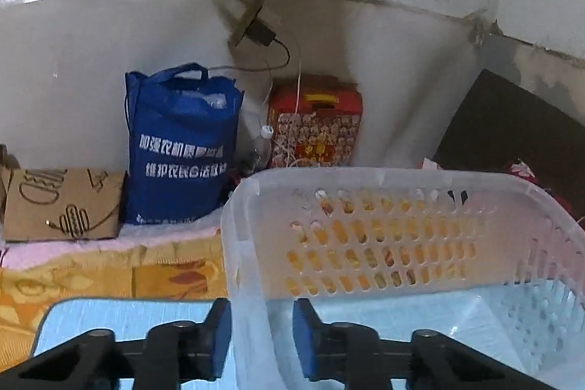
Prompt: hey, quick one: which side does the blue bag at (180, 145) need to scoot toward to be centred horizontally in the picture?
Response: right

Prompt: With fingers that open to 0.4 m, is the blue bag at (180, 145) too wide for the gripper to close around it? Reply YES or NO.
Response: NO

Prompt: Down or up in the picture: which way must the brown cardboard bag at (62, 198) go to end up at the red box at (315, 129)?
Response: up

Prompt: Which way, left or right, should the red box at (315, 129) be dragged across the image to reach the blue bag at (180, 145)?
Response: left

Prompt: In the camera view, which way is the blue bag at (180, 145) from the brown cardboard bag at (62, 198): left or right?
Response: right

